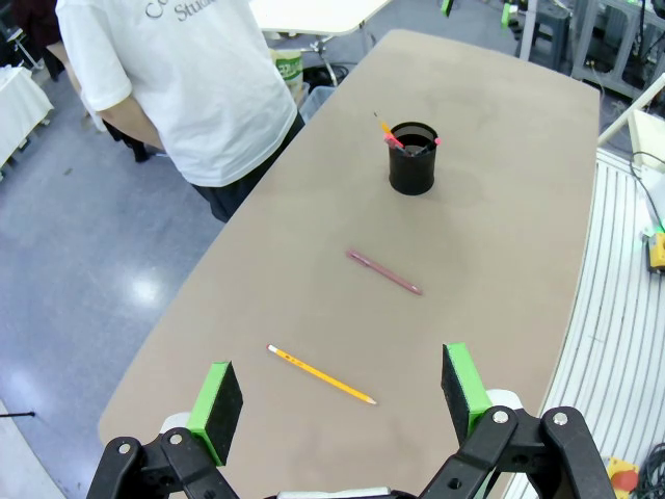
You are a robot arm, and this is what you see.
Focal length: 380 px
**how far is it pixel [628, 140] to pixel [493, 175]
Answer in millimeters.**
Just about 1876 mm.

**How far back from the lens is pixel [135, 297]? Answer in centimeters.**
The depth is 177.2 cm.

